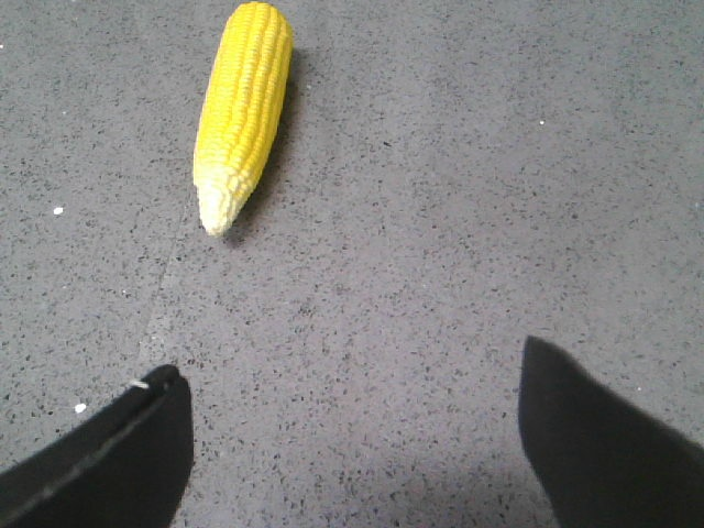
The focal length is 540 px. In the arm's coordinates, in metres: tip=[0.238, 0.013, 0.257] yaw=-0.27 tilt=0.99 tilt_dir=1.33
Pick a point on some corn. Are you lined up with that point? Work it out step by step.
Corn: pixel (240, 114)
Going straight down, the gripper lands at: (382, 526)
Error right in the picture ≈ -0.071 m
Error up in the picture ≈ 0.212 m
Picture right, in the arm's axes = (cos(yaw), sin(yaw)) = (cos(-0.27), sin(-0.27)) = (0.964, -0.267)
Picture up, in the arm's axes = (-sin(yaw), cos(yaw)) = (0.267, 0.964)
Move = error right × picture right + error up × picture up = -0.071 × (0.964, -0.267) + 0.212 × (0.267, 0.964) = (-0.012, 0.223) m
New position = tip + move = (0.238, 0.013) + (-0.012, 0.223) = (0.226, 0.236) m
Length of the move = √((-0.012)² + 0.223²) = 0.223 m
Lined up (within 0.02 m)? 0.223 ≥ 0.02, so no
